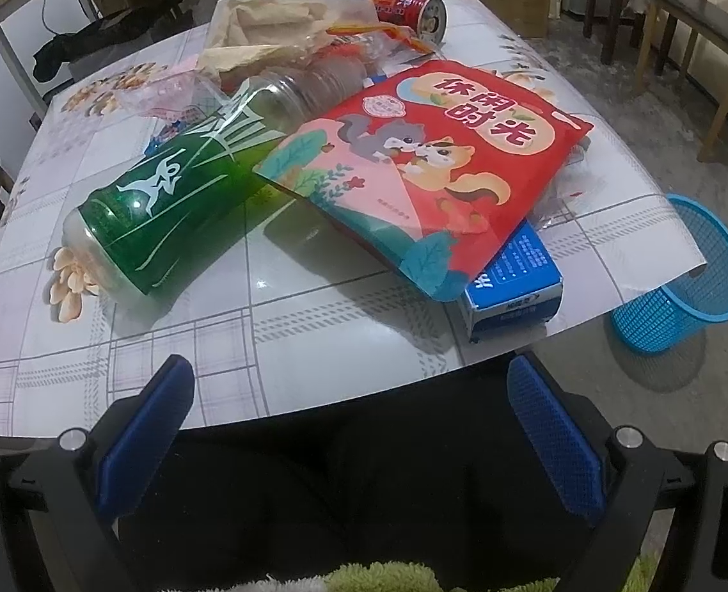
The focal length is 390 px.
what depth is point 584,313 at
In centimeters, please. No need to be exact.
18 cm.
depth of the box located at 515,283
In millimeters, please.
162 mm.
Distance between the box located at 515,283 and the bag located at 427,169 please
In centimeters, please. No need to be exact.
7 cm.
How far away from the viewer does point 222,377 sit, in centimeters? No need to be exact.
19 cm.
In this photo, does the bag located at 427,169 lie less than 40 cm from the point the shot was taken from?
Yes.
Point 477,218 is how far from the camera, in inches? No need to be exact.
7 in.
